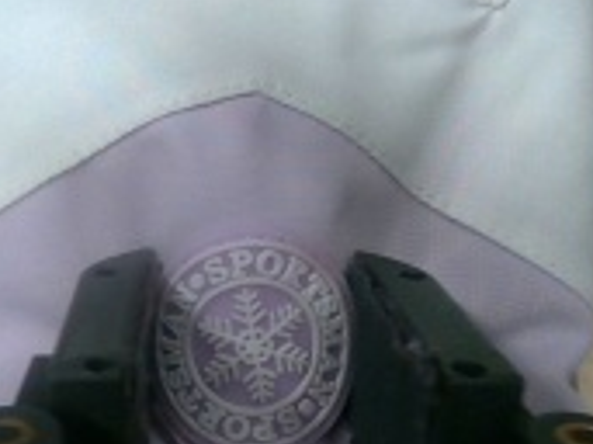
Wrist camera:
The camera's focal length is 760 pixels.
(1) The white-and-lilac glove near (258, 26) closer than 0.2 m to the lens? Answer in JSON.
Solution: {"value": true}
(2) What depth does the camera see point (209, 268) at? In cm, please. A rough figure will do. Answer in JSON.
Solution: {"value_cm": 9}
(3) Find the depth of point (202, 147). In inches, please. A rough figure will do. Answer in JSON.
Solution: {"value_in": 4}
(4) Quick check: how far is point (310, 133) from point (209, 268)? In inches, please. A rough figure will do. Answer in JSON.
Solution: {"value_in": 1}
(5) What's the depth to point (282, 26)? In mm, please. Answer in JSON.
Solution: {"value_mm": 113}
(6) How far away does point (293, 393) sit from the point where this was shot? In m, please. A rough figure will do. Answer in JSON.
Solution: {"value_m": 0.09}
